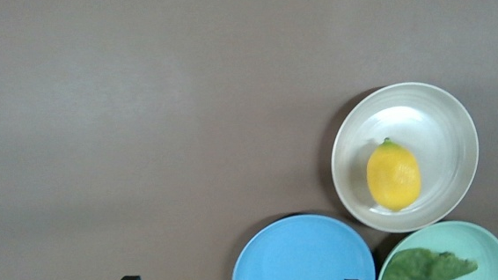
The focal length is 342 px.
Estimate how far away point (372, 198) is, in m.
0.463
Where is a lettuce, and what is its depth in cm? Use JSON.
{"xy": [421, 279], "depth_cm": 49.4}
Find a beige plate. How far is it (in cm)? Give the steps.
Position in the image: (442, 128)
Edge pixels: (349, 212), (459, 102)
Span in pixels = √((459 - 349)² + (212 - 102)²) = 156 px
Physical span ≈ 19.9 cm
Distance = focal length × physical span / span in pixels = 342 × 19.9 / 156 = 43.6 cm
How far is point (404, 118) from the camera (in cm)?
45.2
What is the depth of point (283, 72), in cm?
43.8
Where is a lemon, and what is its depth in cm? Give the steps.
Position in the image: (393, 174)
Edge pixels: (380, 204), (407, 150)
Span in pixels = √((407 - 380)² + (204 - 150)²) = 60 px
Physical span ≈ 7.5 cm
Distance = focal length × physical span / span in pixels = 342 × 7.5 / 60 = 42.8 cm
